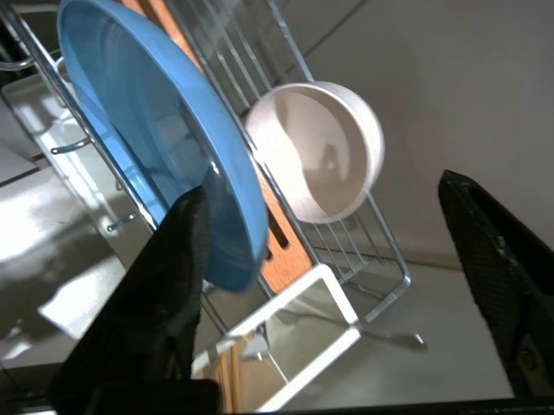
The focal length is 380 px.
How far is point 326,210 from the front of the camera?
1.041 ft

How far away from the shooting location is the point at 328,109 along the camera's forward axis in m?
0.293

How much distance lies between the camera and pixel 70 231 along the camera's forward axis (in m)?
0.754

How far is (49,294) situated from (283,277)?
656 millimetres

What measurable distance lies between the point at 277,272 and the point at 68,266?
0.617 m

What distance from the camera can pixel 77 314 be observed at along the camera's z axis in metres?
0.776

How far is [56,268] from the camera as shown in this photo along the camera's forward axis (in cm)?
76.2

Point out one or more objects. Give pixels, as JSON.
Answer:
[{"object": "utensil holder", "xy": [299, 312]}, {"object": "spoon", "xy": [390, 335]}]

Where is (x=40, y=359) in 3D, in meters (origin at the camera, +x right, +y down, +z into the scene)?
(-0.478, 0.309, 0.778)

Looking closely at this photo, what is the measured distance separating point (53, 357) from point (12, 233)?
26.2cm

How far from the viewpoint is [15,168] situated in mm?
723

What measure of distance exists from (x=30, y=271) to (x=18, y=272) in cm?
2.1

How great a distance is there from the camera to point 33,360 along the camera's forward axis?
77.7 centimetres

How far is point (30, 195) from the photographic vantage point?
2.420ft

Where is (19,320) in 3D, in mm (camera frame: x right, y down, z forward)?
(-508, 224, 766)
